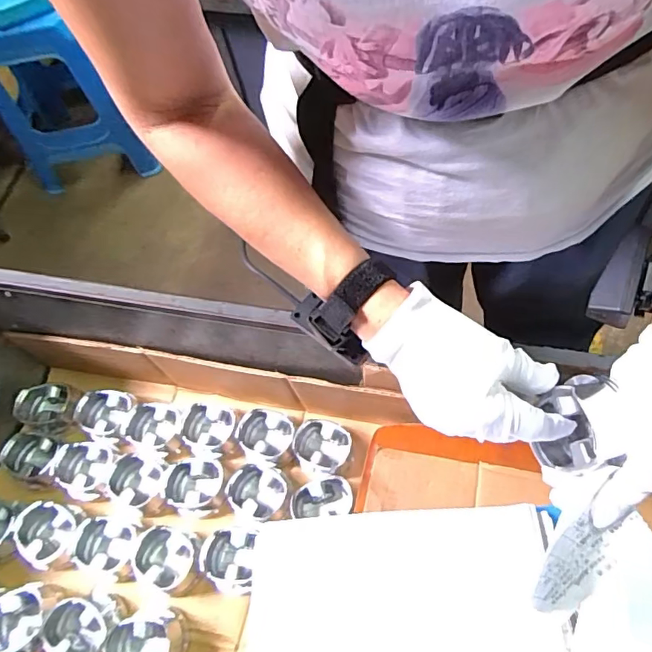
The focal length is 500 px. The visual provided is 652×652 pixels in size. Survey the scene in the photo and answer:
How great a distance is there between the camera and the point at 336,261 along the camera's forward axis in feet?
1.14

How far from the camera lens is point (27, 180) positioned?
5.509ft

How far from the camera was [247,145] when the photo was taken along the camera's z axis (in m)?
0.35

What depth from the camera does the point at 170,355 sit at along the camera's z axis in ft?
2.22

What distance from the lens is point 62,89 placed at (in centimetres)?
183.8

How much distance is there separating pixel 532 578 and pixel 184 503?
419 mm

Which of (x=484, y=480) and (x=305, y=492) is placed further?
(x=305, y=492)

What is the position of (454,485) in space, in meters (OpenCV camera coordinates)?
(0.157, 0.192, 0.585)

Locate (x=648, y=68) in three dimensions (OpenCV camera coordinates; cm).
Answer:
(20.5, -16.3, 29.4)

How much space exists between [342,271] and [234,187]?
90mm

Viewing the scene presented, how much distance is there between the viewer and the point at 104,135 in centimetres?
159.4

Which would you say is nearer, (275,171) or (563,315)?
(275,171)

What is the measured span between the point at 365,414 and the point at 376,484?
10.2cm

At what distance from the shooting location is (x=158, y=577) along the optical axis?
24.33 inches

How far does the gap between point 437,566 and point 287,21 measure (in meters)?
0.54

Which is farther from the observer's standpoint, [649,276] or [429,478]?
[429,478]

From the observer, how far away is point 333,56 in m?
0.24

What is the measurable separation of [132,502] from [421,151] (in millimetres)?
570

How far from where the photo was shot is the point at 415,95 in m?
0.26

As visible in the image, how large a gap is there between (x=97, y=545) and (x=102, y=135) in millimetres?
1312

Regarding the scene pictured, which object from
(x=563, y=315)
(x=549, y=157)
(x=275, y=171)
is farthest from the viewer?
(x=563, y=315)

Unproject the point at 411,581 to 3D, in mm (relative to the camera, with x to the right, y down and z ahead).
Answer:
(97, 283, 545)

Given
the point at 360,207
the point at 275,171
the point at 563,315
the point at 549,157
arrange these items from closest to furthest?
the point at 549,157, the point at 275,171, the point at 360,207, the point at 563,315
